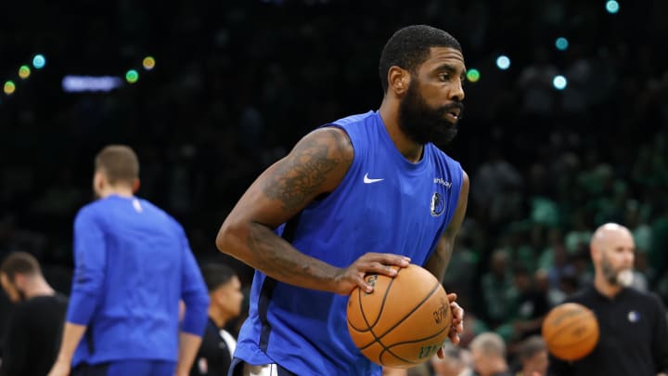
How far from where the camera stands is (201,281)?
579 inches

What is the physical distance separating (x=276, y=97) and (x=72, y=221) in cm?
424

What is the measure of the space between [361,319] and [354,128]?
38.0 inches

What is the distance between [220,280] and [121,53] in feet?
61.9

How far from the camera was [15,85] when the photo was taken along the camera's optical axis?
34.4 m

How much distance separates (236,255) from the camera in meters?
8.23

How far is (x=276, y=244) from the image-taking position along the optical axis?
8.08 meters

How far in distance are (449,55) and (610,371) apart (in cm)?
705

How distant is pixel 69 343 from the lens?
523 inches

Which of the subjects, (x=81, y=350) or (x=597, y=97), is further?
(x=597, y=97)

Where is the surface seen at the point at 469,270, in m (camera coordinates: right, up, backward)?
(1.65, -1.00, -27.84)

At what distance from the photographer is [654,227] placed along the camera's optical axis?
84.0 feet

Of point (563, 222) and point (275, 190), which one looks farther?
point (563, 222)

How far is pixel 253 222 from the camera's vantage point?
26.6 feet

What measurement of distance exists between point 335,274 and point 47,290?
9.68m

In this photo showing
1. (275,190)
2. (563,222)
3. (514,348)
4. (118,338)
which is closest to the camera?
(275,190)

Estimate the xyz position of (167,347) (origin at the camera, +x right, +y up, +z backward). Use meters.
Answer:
(-1.02, -0.97, -14.00)

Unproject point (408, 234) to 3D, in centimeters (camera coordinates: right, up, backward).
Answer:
(29, -18, -877)

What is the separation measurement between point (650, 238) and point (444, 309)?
17.9 m

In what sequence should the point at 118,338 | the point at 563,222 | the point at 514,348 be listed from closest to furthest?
the point at 118,338 < the point at 514,348 < the point at 563,222

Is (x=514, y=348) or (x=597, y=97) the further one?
(x=597, y=97)

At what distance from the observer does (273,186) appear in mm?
8148

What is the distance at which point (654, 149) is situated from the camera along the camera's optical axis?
28531mm
